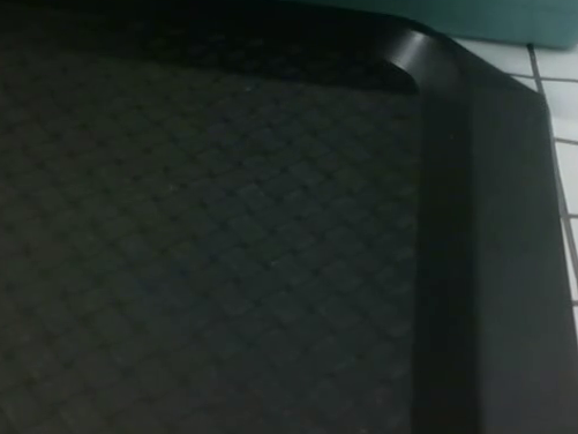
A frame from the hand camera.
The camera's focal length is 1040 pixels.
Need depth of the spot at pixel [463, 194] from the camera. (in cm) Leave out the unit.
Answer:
32.5
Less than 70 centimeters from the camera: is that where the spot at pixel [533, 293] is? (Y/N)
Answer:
Y
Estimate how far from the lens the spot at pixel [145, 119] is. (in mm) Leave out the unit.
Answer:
359
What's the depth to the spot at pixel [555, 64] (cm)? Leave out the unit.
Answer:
42.2
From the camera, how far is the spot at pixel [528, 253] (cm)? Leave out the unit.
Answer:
29.6
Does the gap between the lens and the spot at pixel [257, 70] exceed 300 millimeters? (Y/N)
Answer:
Y
